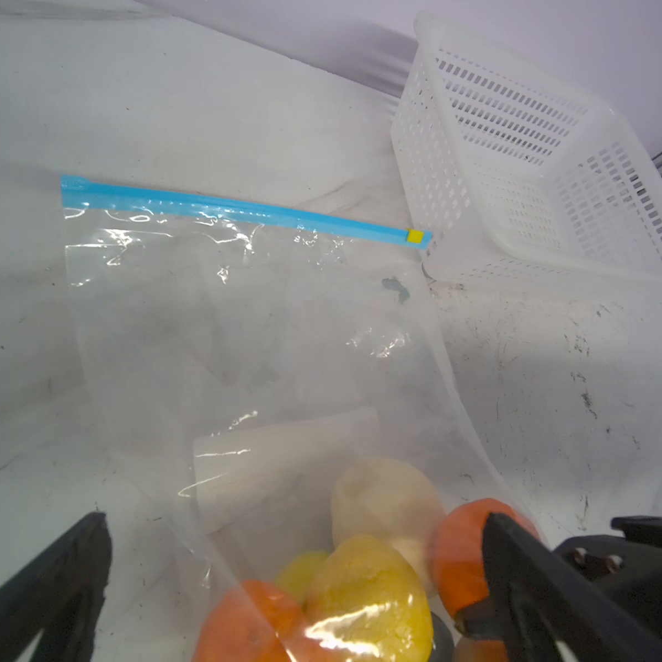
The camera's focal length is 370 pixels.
> Tell me if the tool tip is pointed at the zip-top bag at pixel column 239, row 320 with no more than 0.029 metres of miss. Answer yes or no.
No.
> tcp to the zip-top bag at pixel column 239, row 320 along the approach axis, how far
About 0.191 metres.
